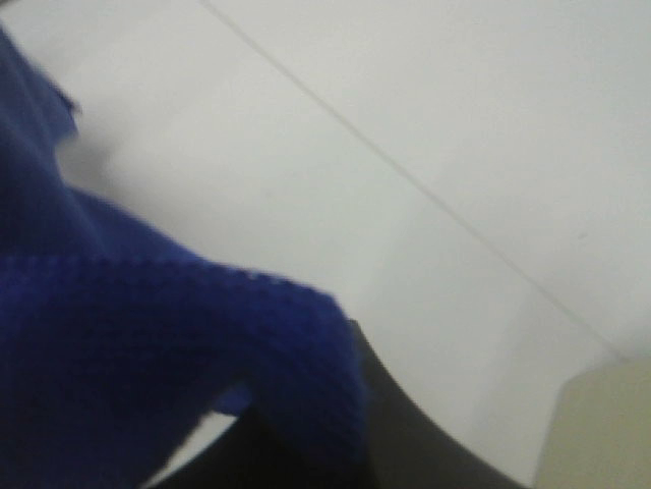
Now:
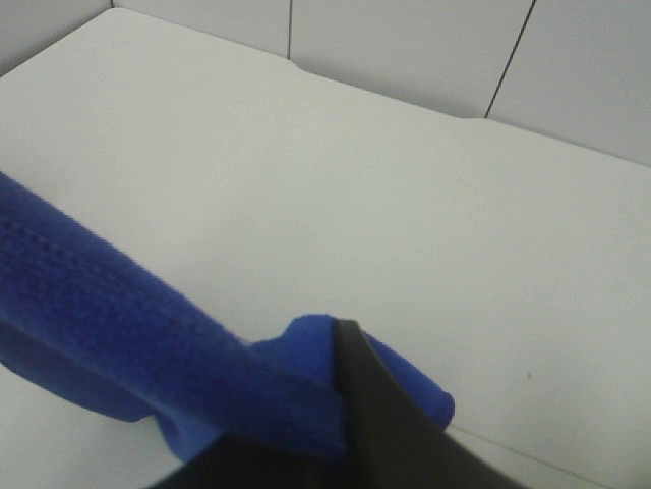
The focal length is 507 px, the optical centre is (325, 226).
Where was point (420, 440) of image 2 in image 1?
on the gripper
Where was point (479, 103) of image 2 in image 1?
out of view
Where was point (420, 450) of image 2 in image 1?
on the gripper
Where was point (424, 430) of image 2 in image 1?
on the gripper
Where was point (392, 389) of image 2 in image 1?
on the gripper
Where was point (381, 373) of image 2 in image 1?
on the gripper
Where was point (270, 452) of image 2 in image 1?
on the gripper
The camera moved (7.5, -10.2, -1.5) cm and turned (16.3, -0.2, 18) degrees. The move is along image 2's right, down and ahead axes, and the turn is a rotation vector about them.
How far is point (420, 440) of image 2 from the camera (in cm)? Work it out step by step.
Match in image 1: it moves with the camera, so can't triangulate
Estimated depth: about 7.1 cm
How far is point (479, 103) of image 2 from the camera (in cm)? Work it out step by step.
Match in image 1: out of view, so can't triangulate
Estimated depth: about 63.4 cm
